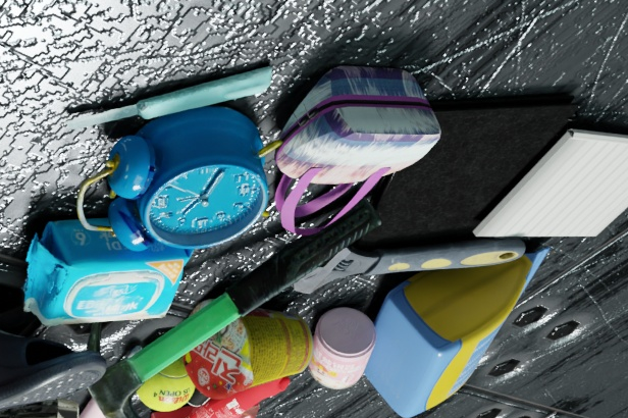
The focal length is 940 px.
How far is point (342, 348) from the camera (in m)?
1.02
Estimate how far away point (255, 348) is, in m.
0.92
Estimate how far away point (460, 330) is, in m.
1.02
